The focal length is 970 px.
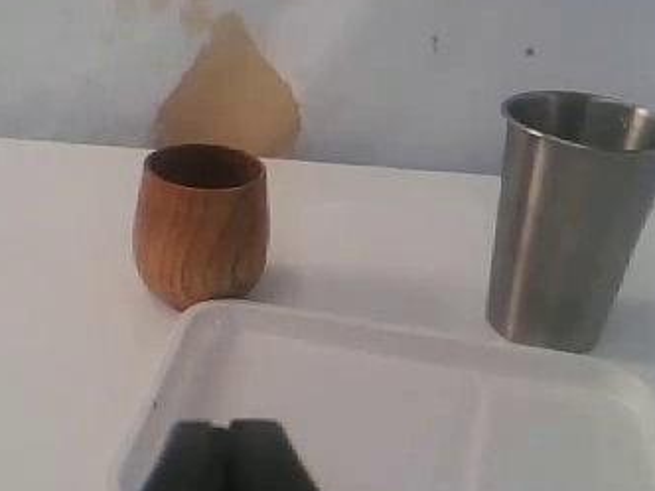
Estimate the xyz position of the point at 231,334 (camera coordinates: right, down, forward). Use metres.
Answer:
(-0.049, 0.046, 0.499)

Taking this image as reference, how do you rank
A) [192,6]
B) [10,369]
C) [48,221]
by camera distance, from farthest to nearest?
[192,6], [48,221], [10,369]

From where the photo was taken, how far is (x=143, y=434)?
0.406 meters

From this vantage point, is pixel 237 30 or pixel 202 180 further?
pixel 237 30

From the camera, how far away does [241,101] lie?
759mm

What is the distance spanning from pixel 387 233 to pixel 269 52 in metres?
0.186

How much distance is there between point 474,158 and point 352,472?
0.414m

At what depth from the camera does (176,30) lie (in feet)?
2.388

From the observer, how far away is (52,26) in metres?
0.728

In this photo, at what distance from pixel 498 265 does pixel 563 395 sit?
73 mm

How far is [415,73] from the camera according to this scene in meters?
0.744

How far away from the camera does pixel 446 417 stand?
0.459m

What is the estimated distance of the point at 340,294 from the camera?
0.564m

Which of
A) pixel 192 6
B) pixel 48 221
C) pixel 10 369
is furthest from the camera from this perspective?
pixel 192 6

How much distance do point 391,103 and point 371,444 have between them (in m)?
0.380

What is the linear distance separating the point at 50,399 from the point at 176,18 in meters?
0.372

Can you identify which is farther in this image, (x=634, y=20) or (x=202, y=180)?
(x=634, y=20)

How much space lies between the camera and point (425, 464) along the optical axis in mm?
427

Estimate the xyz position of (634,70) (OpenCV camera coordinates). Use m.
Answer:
(0.221, -0.128, 0.741)

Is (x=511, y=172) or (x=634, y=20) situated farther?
(x=634, y=20)

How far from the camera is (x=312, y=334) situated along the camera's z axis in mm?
505

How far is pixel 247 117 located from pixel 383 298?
0.259m

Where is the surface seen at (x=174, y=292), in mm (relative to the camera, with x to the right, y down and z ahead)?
(-81, 25, 510)
